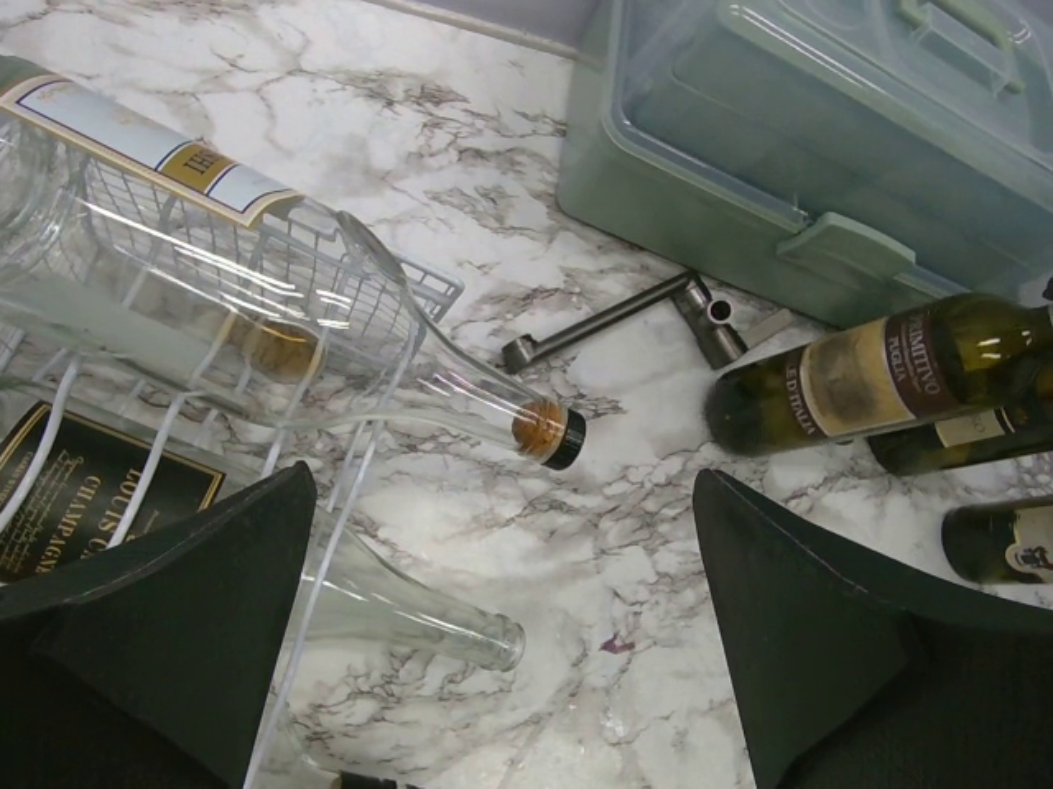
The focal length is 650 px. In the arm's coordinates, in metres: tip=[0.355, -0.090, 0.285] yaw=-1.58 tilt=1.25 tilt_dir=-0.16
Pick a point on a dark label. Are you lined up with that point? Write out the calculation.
Dark label: at (68, 518)
Going straight down, the gripper lands at: (344, 567)
Error right in the image ≈ -0.118 m
Error up in the image ≈ 0.010 m
Image right, in the arm's axes = (cos(yaw), sin(yaw)) = (cos(-1.58), sin(-1.58)) = (-0.009, -1.000)
Image up, in the arm's axes = (-sin(yaw), cos(yaw)) = (1.000, -0.009)
Move = error right × image right + error up × image up = -0.118 × (-0.009, -1.000) + 0.010 × (1.000, -0.009) = (0.011, 0.118) m
Target = tip + move = (0.355, -0.090) + (0.011, 0.118) = (0.366, 0.028) m
Length of the move = √(0.011² + 0.118²) = 0.119 m
Lined up (within 0.02 m)? 0.119 ≥ 0.02, so no
